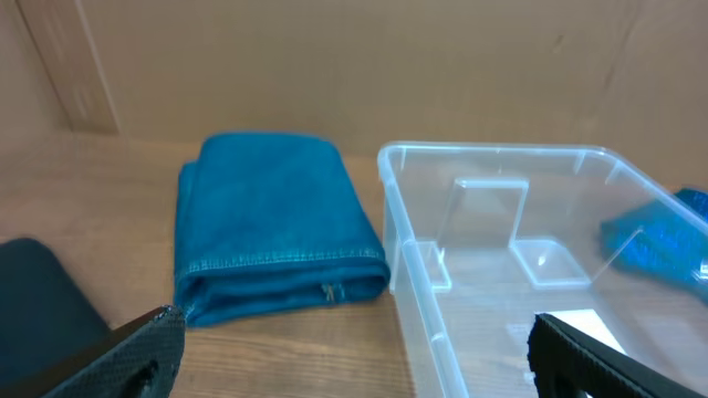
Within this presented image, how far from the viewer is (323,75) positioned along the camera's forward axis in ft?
1.889

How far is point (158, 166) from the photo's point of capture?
57.6 cm

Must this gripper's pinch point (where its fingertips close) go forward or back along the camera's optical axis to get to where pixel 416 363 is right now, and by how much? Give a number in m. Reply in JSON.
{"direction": "forward", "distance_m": 0.228}

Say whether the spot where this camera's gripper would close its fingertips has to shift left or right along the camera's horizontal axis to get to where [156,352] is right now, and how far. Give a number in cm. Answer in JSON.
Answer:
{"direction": "left", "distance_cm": 4.5}

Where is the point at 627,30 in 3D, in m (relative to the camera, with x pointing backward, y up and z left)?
(-0.527, 0.252, -0.404)

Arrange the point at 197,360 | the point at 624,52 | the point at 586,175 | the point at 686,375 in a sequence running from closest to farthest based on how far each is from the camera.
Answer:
the point at 197,360, the point at 686,375, the point at 586,175, the point at 624,52

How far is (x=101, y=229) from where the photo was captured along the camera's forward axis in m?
0.443

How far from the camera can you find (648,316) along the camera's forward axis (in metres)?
0.392

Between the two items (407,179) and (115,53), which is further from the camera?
(115,53)

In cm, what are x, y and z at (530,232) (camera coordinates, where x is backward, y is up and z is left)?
(-46.7, -4.3, -22.8)

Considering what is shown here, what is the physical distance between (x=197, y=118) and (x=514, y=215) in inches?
20.93

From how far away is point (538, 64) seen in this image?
0.557 meters

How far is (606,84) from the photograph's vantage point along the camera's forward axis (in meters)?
0.571

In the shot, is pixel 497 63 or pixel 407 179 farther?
pixel 497 63

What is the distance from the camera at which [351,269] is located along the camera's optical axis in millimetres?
354

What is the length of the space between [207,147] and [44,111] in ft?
1.173

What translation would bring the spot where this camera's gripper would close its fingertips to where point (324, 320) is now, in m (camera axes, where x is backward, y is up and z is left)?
(-0.265, -0.087, 0.030)

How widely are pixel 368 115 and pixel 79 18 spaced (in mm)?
468

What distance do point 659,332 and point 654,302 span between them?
4.7cm

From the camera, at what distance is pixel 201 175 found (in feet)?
1.530

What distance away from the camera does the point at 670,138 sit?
620 mm

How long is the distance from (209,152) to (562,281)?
488 mm

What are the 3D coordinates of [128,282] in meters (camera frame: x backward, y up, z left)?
(-0.380, -0.088, 0.242)

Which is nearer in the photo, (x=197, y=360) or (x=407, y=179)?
(x=197, y=360)

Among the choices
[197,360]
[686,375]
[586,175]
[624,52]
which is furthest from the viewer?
[624,52]

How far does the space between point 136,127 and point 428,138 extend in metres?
0.521

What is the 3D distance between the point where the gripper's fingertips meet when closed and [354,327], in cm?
27.6
